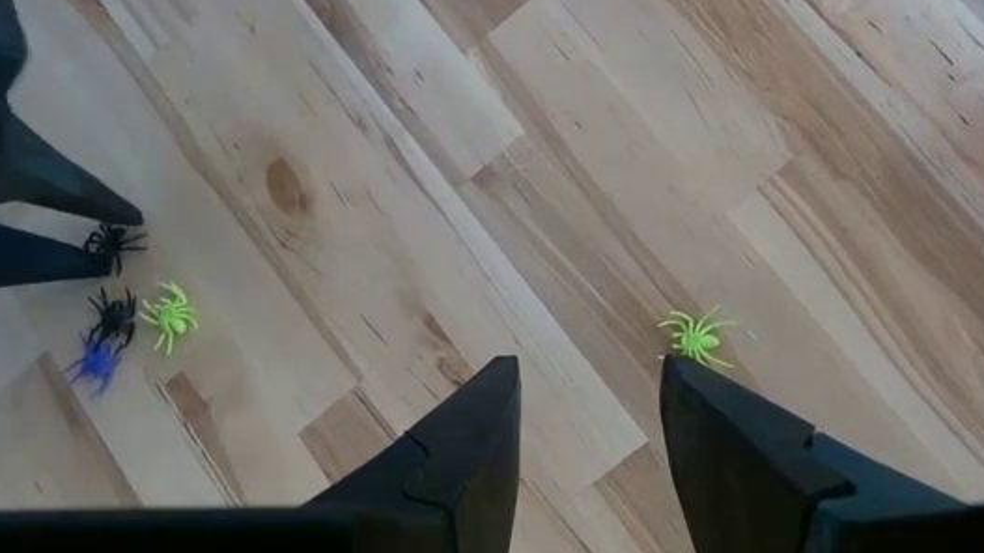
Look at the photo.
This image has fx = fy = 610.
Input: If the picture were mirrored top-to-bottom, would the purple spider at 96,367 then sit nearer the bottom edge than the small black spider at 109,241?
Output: no
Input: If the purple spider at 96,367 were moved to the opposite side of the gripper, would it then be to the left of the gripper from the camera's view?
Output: no
